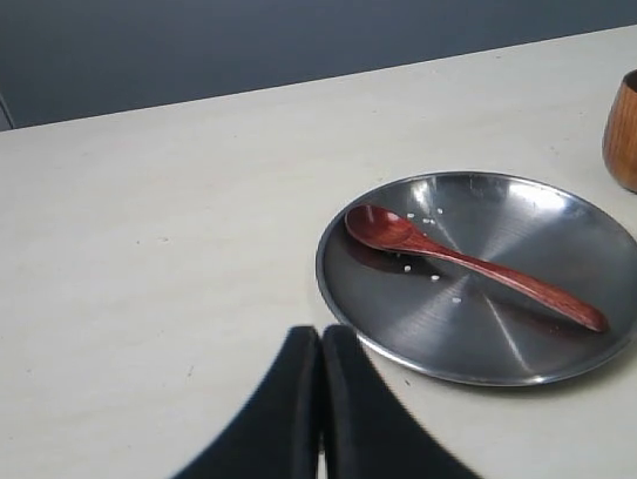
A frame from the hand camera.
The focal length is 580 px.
Question: What is the depth value of pixel x=564, y=125?
Answer: ~52.2 centimetres.

Question: What is the depth value of pixel x=591, y=183?
Answer: ~44.6 centimetres.

Question: What is the depth value of pixel x=239, y=221?
Answer: ~45.2 centimetres.

Question: What is the depth value of pixel x=557, y=75?
Answer: ~60.7 centimetres.

Question: What is the depth value of pixel x=182, y=453?
Answer: ~29.7 centimetres.

